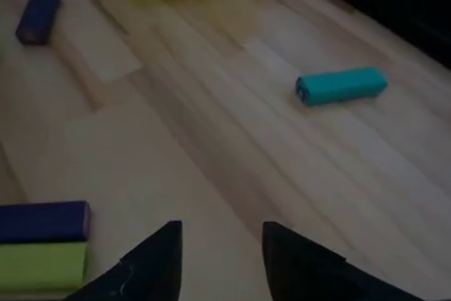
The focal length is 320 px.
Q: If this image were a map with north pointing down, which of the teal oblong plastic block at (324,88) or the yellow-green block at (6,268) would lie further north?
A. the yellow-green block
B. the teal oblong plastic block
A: A. the yellow-green block
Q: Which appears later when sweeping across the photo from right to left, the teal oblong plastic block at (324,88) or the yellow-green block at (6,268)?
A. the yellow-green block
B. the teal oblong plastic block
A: A. the yellow-green block
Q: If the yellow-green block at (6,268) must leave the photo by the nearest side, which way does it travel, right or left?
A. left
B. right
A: A. left
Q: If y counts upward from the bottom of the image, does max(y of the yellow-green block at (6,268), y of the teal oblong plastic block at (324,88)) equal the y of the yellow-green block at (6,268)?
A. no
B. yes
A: A. no
